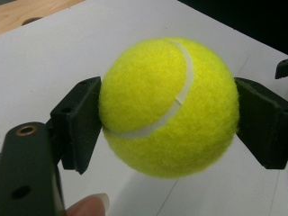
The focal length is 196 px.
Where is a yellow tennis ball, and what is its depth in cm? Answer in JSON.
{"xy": [168, 107], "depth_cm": 7.9}
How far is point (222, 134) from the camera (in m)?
0.09
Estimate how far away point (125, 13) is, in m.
0.36
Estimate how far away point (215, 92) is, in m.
0.08
